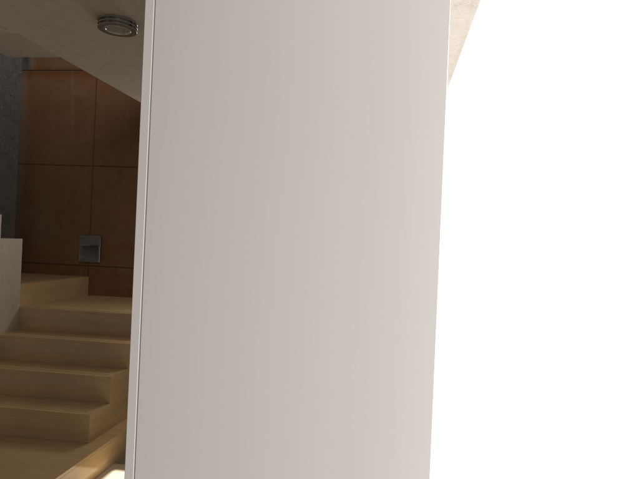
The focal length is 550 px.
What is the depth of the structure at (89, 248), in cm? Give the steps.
Endpoints: (89, 235), (89, 262)
Real span ~ 26.7 cm
Span in the image = 262 - 235 = 27 px
Depth = focal length * real span / span in the image = 550 * 26.7 / 27 = 543.9 cm
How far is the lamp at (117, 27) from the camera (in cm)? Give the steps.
Endpoints: (97, 23), (138, 28)
Real span ~ 19.0 cm
Span in the image = sqrt((138 - 97)**2 + (28 - 23)**2) = 41 px
Depth = focal length * real span / span in the image = 550 * 19.0 / 41 = 254.9 cm
